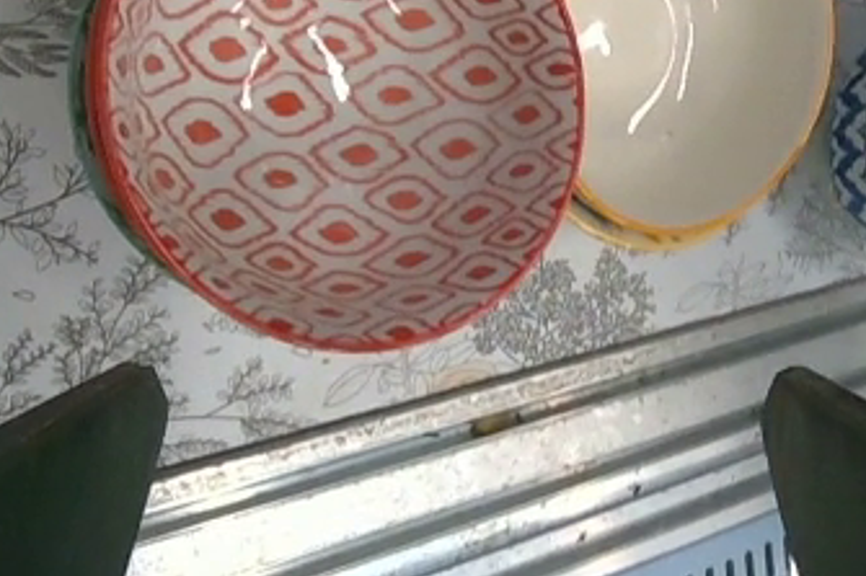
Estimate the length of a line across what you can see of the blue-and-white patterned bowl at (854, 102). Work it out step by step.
Real size ≈ 7.0 cm
Edge pixels: (864, 50), (864, 228)
Size in pixels = 228 - 50 = 178 px
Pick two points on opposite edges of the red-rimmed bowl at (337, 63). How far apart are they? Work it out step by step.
Real size ≈ 11.7 cm
Edge pixels: (89, 89), (580, 89)
Size in pixels = 580 - 89 = 491 px
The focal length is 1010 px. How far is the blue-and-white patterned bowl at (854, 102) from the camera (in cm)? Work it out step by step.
Distance = focal length * real size / size in pixels = 1010 * 7.0 / 178 = 39.7 cm
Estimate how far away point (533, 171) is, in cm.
26.1
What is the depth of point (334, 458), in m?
0.343
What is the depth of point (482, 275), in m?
0.252
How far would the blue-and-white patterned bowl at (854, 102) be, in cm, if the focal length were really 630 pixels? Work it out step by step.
Distance = focal length * real size / size in pixels = 630 * 7.0 / 178 = 24.8 cm
